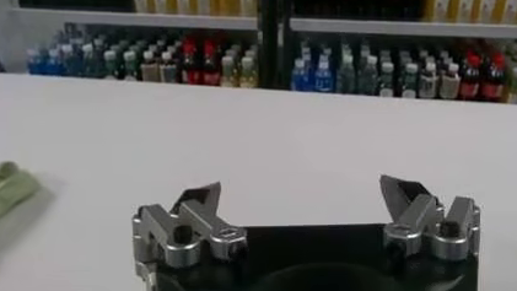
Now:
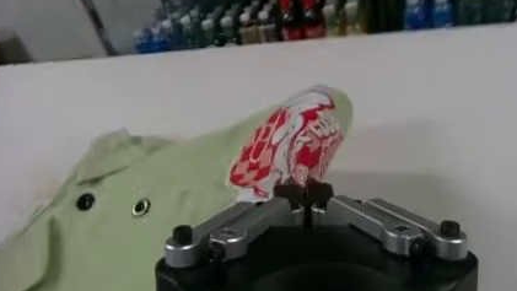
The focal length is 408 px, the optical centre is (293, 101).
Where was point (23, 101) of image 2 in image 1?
out of view
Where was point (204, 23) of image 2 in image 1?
[107, 54]
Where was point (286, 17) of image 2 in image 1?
[188, 61]
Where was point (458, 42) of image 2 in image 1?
[305, 102]
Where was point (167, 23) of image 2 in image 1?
[68, 48]
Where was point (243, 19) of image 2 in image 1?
[146, 56]
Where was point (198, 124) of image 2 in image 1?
[84, 140]
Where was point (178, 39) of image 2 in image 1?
[77, 65]
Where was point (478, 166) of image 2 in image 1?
[290, 187]
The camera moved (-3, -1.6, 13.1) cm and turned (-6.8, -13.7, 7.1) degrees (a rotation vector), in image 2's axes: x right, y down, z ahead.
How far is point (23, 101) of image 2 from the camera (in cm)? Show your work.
Match in image 1: out of view, so can't triangulate
Depth ≈ 59.5 cm
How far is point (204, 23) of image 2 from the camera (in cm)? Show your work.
Match in image 1: (107, 54)
Lens distortion: small
Corrected for the turn = (107, 54) rotated by (6.8, 13.7, -7.1) degrees = (206, 26)
Parallax in y = 26 - 23 = 3 px, too small to triangulate
Depth ≈ 143.4 cm
